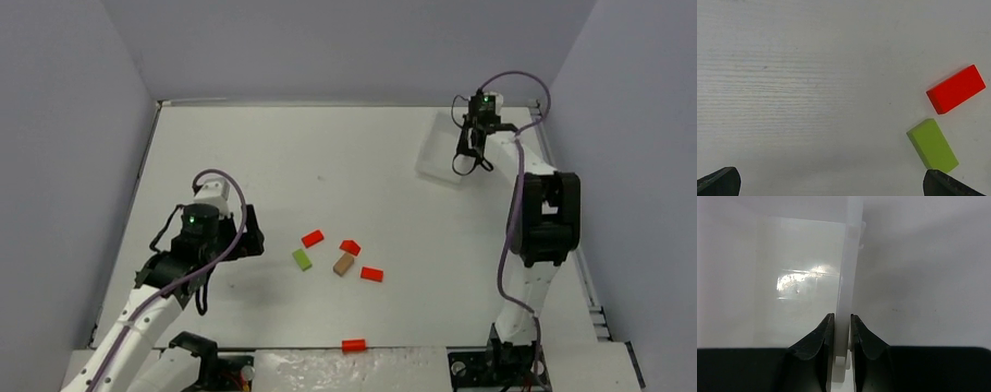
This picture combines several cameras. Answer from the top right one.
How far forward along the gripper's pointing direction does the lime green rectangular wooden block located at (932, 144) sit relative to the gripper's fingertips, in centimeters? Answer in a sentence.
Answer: The remaining forward travel before the fingers are even with the lime green rectangular wooden block located at (932, 144) is 9 cm.
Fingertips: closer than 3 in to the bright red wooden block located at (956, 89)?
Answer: Nope
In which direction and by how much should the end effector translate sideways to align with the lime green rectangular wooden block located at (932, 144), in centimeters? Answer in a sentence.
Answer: The side offset from the fingertips to the lime green rectangular wooden block located at (932, 144) works out to 9 cm to the right.
